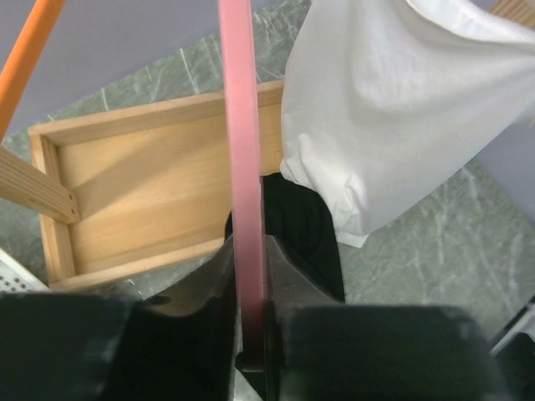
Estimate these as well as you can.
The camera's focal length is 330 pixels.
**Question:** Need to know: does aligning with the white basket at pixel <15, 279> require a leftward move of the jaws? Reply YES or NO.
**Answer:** YES.

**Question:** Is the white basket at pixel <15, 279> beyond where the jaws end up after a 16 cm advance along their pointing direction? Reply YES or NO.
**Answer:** NO.

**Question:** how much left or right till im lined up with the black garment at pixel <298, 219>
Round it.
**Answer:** 5 cm right.

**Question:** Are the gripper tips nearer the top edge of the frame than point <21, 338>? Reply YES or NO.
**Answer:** YES.

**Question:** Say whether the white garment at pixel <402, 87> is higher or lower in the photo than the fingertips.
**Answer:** Higher.

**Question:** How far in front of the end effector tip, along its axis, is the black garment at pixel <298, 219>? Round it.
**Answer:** Approximately 18 cm.

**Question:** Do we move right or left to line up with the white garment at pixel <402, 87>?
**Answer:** Right.

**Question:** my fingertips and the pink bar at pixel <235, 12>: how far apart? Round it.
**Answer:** Approximately 10 cm.

